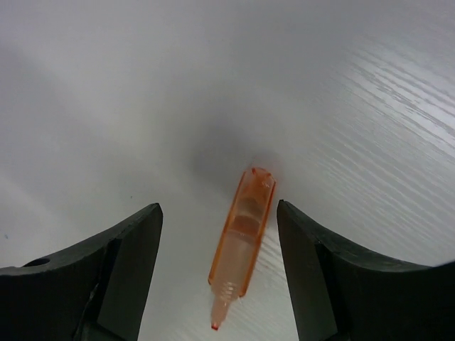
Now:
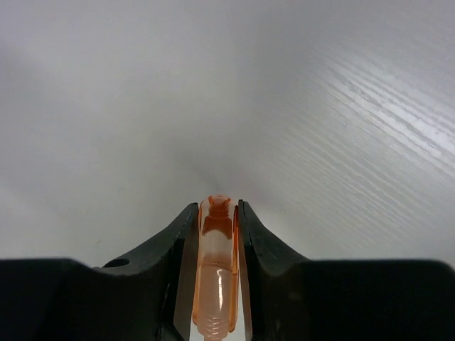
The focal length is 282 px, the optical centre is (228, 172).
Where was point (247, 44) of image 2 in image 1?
[260, 41]
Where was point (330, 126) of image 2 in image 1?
[356, 131]
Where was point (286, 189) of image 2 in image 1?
[305, 201]
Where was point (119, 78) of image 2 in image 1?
[126, 82]
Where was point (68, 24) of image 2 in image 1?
[75, 28]
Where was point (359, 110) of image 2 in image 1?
[389, 112]
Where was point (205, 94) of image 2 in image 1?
[216, 97]
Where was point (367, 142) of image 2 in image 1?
[398, 149]
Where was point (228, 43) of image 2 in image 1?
[240, 41]
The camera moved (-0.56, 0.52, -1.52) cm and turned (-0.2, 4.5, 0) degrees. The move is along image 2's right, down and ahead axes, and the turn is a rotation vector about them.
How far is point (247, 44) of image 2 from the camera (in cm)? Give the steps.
Match in image 1: (260, 41)
Lens distortion: small
Without the rotation = (260, 41) rotated by (0.2, -4.5, 0) degrees = (238, 41)
Parallax in x = 238 − 247 = -9 px, too small to triangulate
Estimated depth ≈ 17.0 cm
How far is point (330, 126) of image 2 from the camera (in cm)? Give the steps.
Match in image 1: (356, 131)
Lens distortion: small
Without the rotation = (356, 131) rotated by (0.2, -4.5, 0) degrees = (330, 131)
Parallax in y = 131 − 126 = 5 px, too small to triangulate
Estimated depth ≈ 16.9 cm
